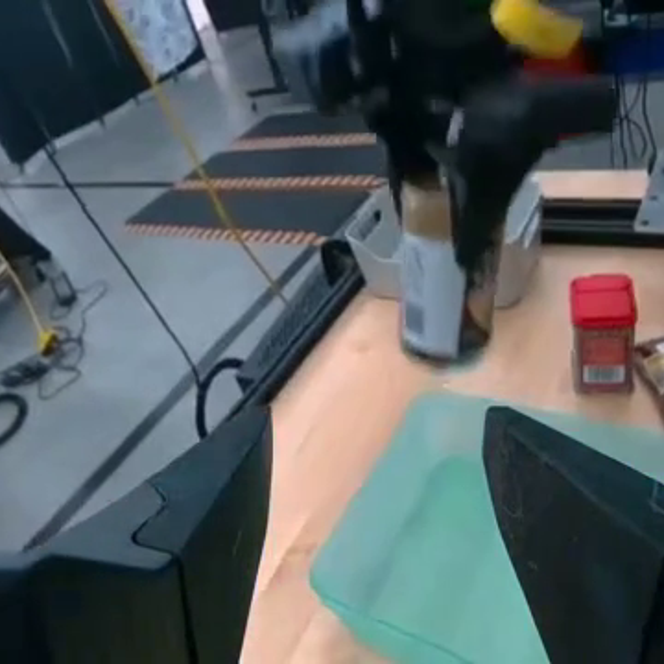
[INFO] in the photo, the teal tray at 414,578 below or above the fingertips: below
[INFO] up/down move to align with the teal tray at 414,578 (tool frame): 9.7 inches down
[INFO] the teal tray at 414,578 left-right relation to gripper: right
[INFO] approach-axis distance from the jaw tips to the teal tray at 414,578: 9.5 inches
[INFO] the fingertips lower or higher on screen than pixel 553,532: higher
